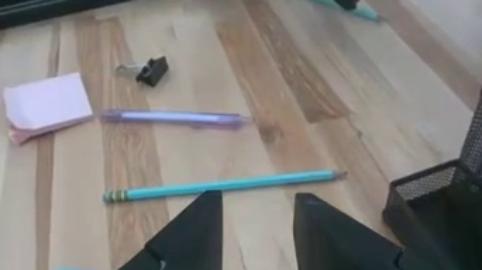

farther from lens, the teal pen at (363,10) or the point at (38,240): teal pen at (363,10)
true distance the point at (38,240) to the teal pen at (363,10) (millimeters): 401
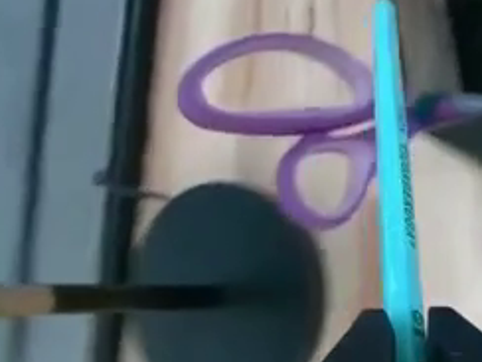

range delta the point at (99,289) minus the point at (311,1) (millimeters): -84
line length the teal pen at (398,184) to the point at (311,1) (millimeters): 339
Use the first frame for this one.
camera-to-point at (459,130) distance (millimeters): 374
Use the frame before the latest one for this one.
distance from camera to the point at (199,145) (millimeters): 385
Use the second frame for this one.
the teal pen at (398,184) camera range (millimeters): 120
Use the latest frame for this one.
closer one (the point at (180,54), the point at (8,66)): point at (180,54)
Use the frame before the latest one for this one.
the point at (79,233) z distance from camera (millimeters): 331
